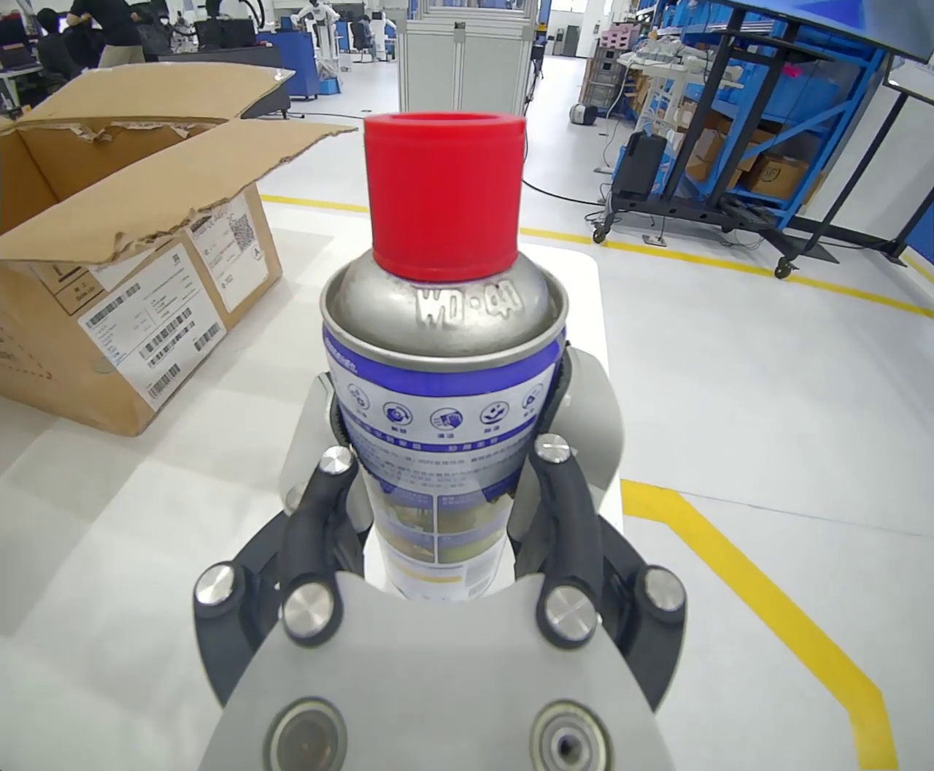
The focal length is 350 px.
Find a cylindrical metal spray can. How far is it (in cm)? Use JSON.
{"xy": [446, 330], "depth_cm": 6.9}
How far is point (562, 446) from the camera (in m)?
0.083
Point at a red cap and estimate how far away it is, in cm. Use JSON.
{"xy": [446, 175], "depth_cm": 6.1}
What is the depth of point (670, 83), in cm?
180.8
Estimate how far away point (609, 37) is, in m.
3.523
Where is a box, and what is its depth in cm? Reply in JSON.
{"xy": [137, 247], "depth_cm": 12.9}
